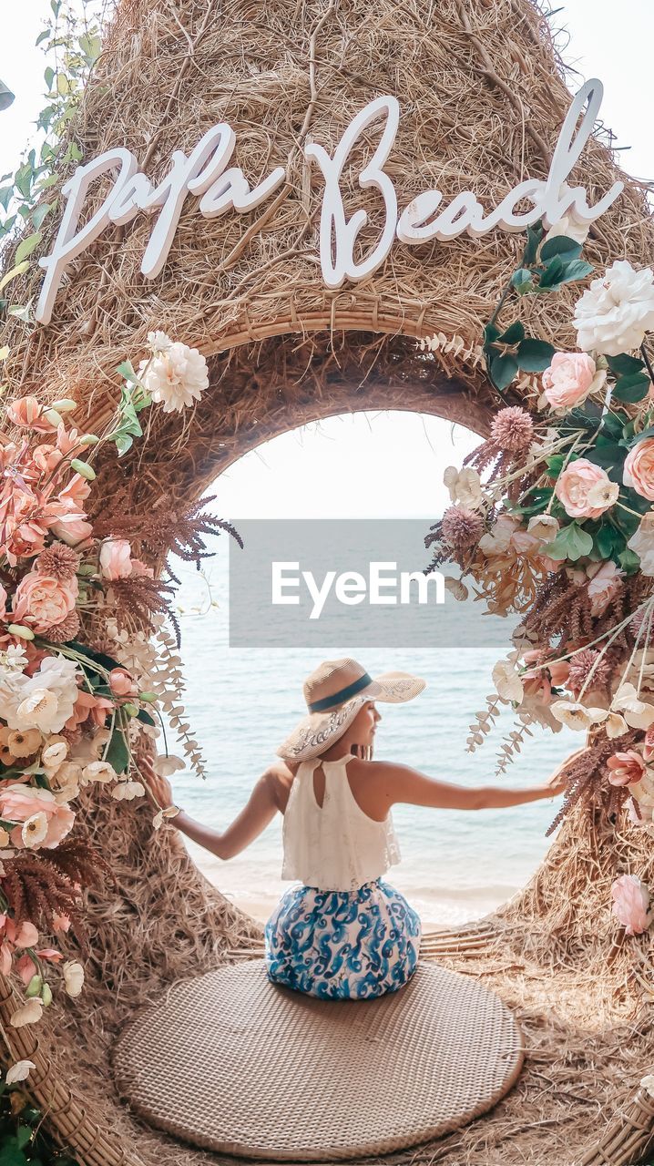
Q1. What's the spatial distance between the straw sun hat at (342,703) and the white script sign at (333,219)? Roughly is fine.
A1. 126 centimetres

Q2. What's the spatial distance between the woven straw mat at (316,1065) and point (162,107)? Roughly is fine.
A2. 233 centimetres

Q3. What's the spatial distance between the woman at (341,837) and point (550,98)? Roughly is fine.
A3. 188 centimetres

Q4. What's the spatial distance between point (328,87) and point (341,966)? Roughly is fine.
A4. 218 centimetres

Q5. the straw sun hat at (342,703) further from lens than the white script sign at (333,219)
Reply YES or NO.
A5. YES

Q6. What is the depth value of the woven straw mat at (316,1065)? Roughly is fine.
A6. 303 centimetres

